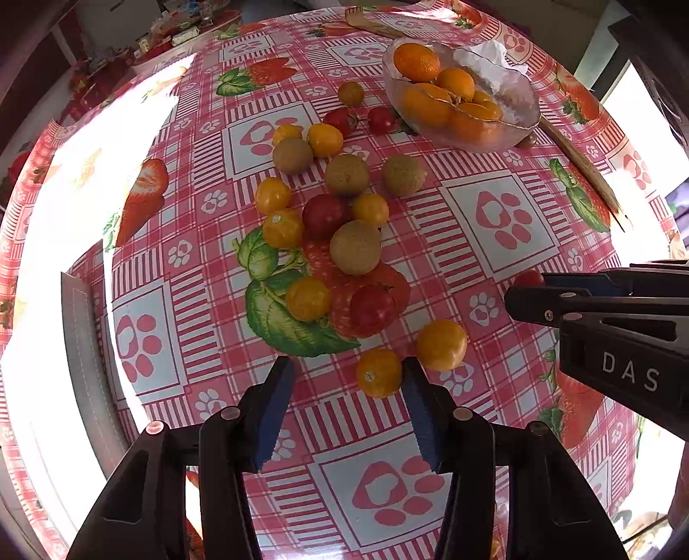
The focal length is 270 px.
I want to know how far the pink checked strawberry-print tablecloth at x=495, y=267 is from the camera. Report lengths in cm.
Its depth is about 14.0 cm.
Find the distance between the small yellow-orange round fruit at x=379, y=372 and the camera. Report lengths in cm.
That's 10.8 cm.
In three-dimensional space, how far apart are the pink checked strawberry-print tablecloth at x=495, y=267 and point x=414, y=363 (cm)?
Roughly 8.1 cm in a straight line.
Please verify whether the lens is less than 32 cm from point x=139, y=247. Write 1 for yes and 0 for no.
1
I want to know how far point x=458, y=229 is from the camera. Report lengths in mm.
That's 146 mm.
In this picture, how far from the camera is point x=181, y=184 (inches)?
Its depth is about 6.2 in.
